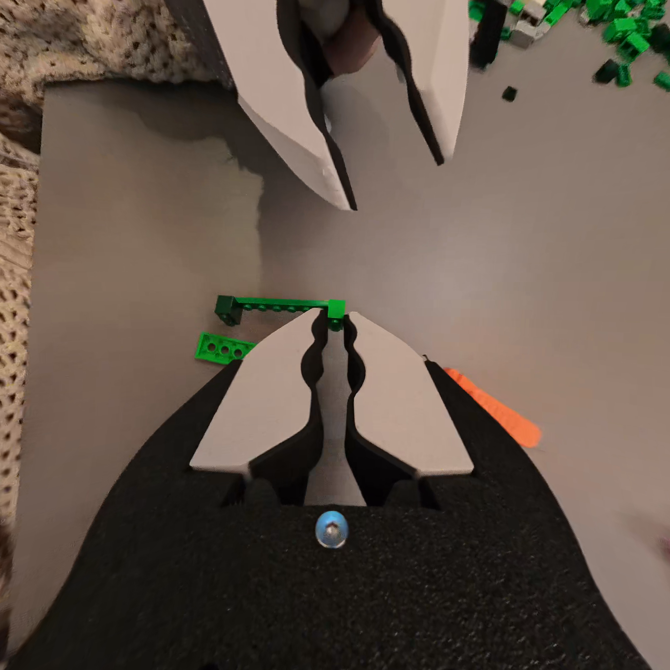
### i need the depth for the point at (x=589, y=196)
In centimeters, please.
20.2 cm

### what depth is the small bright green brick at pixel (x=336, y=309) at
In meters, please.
0.132 m

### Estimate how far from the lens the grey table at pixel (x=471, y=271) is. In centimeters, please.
19.0 cm

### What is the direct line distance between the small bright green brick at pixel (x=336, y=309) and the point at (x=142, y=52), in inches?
7.9 in

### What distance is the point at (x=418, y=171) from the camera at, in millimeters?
197 mm

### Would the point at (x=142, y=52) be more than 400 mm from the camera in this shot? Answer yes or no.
No

